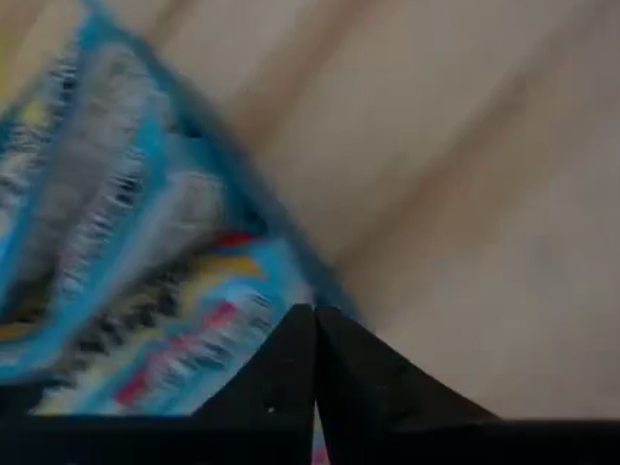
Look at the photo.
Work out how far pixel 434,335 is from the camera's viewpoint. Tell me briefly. Approximately 23.0 cm.
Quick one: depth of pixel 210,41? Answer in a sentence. Its depth is about 22.6 cm.
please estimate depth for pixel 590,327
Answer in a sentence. I'd estimate 21.9 cm.
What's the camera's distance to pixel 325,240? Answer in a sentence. Its depth is about 23.1 cm.
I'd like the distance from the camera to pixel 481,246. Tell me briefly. Somewhere near 22.1 cm.
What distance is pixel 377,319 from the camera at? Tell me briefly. Looks like 23.3 cm.
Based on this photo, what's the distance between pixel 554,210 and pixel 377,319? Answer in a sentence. I get 9.3 cm.
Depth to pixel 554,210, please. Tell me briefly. 21.5 cm.
